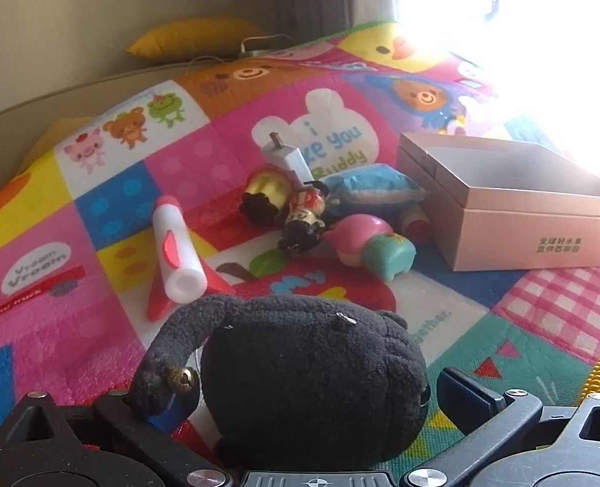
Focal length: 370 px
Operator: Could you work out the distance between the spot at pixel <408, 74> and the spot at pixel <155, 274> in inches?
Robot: 19.0 in
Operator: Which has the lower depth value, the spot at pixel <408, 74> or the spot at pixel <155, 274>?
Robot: the spot at pixel <155, 274>
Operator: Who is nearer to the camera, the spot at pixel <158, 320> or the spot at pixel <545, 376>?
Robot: the spot at pixel <545, 376>
